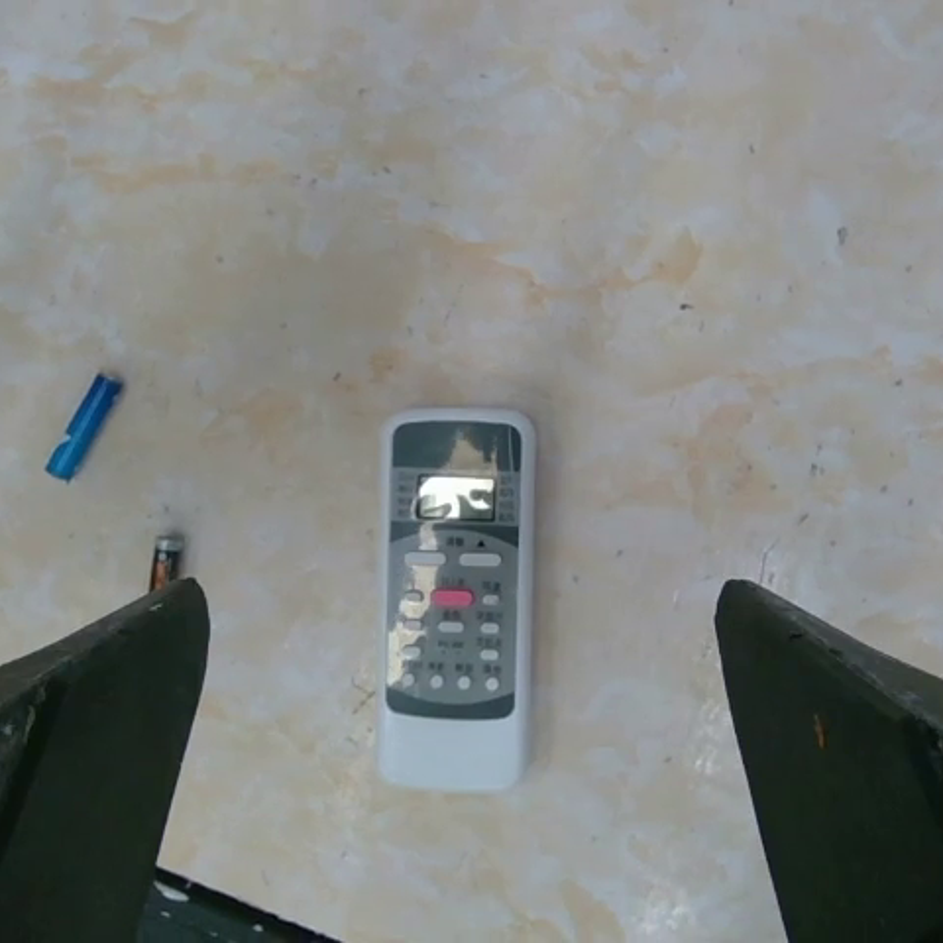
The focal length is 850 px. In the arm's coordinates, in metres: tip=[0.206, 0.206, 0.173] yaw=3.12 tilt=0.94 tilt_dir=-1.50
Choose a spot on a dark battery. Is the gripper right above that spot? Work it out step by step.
Dark battery: at (167, 545)
Going straight down, the gripper lands at: (516, 564)
Offset right in the image ≈ -0.128 m
Offset up in the image ≈ 0.005 m
Image right, in the arm's axes = (cos(yaw), sin(yaw)) = (cos(3.12), sin(3.12)) = (-1.000, 0.022)
Image up, in the arm's axes = (-sin(yaw), cos(yaw)) = (-0.022, -1.000)
Move = offset right × image right + offset up × image up = -0.128 × (-1.000, 0.022) + 0.005 × (-0.022, -1.000) = (0.128, -0.008) m
New position = tip + move = (0.206, 0.206) + (0.128, -0.008) = (0.334, 0.198) m
Length of the move = √(0.128² + (-0.008)²) = 0.128 m
Lined up (within 0.02 m)? 0.128 ≥ 0.02, so no
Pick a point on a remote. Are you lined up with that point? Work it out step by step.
Remote: at (456, 515)
Going straight down, the gripper lands at: (516, 564)
Offset right in the image ≈ -0.020 m
Offset up in the image ≈ 0.017 m
Image right, in the arm's axes = (cos(yaw), sin(yaw)) = (cos(3.12), sin(3.12)) = (-1.000, 0.022)
Image up, in the arm's axes = (-sin(yaw), cos(yaw)) = (-0.022, -1.000)
Move = offset right × image right + offset up × image up = -0.020 × (-1.000, 0.022) + 0.017 × (-0.022, -1.000) = (0.020, -0.017) m
New position = tip + move = (0.206, 0.206) + (0.020, -0.017) = (0.226, 0.189) m
Length of the move = √(0.020² + (-0.017)²) = 0.026 m
Lined up (within 0.02 m)? 0.026 ≥ 0.02, so no
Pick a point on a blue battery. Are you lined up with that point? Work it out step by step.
Blue battery: at (69, 452)
Going straight down, the gripper lands at: (516, 564)
Offset right in the image ≈ -0.168 m
Offset up in the image ≈ 0.039 m
Image right, in the arm's axes = (cos(yaw), sin(yaw)) = (cos(3.12), sin(3.12)) = (-1.000, 0.022)
Image up, in the arm's axes = (-sin(yaw), cos(yaw)) = (-0.022, -1.000)
Move = offset right × image right + offset up × image up = -0.168 × (-1.000, 0.022) + 0.039 × (-0.022, -1.000) = (0.167, -0.043) m
New position = tip + move = (0.206, 0.206) + (0.167, -0.043) = (0.373, 0.163) m
Length of the move = √(0.167² + (-0.043)²) = 0.172 m
Lined up (within 0.02 m)? 0.172 ≥ 0.02, so no
